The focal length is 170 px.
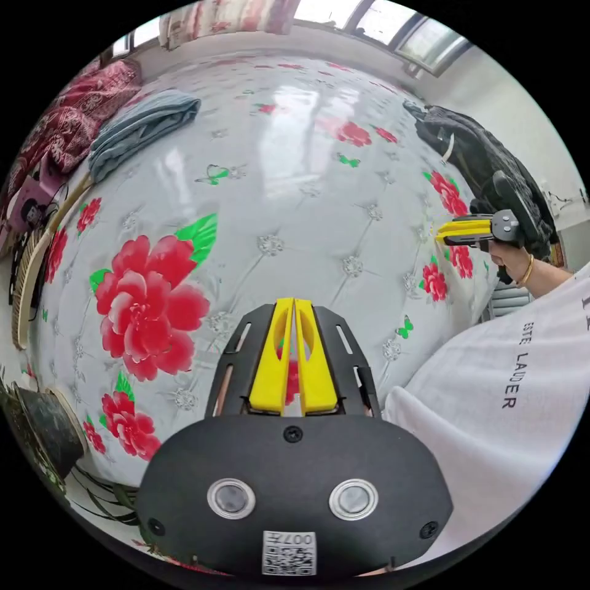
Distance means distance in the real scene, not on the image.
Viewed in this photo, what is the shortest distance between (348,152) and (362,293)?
0.29 meters

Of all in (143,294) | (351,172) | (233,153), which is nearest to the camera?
(143,294)

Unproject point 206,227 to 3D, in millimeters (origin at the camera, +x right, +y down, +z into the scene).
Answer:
(-116, -92, 194)

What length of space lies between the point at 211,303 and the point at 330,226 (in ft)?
0.61

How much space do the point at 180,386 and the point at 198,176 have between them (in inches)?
11.70

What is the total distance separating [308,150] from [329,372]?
347 mm

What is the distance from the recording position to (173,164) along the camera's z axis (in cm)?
19.3

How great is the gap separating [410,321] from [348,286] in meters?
0.12

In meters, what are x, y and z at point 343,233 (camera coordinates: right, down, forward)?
(0.067, -0.093, 0.231)

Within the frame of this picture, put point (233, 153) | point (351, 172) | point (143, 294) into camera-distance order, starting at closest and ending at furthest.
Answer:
point (143, 294), point (233, 153), point (351, 172)

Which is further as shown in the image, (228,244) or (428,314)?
(428,314)

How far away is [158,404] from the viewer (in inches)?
6.13

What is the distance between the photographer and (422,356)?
0.23 metres

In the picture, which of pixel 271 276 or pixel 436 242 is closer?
pixel 271 276

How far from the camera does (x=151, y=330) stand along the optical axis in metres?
0.17

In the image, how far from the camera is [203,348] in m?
0.18

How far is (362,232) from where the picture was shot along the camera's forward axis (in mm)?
238

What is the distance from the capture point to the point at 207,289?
0.19 meters

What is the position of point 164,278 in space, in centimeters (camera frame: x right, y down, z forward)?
(-16.4, -2.6, 17.6)

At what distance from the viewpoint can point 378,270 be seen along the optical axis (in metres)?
0.23

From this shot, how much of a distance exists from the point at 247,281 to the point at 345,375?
159 mm

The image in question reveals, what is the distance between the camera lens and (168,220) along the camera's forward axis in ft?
0.60

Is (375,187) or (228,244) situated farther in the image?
(375,187)
